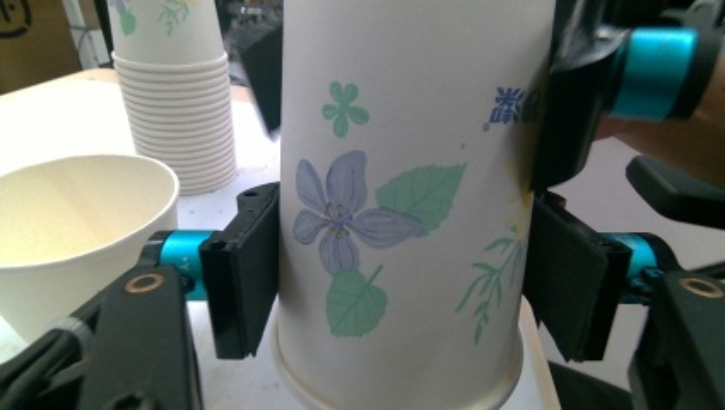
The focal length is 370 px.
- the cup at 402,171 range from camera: 0.06 m
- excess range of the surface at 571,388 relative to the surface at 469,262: 0.21 m
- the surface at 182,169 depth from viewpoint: 0.27 m
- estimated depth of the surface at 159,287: 0.06 m
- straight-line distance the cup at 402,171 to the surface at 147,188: 0.14 m
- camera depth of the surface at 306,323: 0.08 m
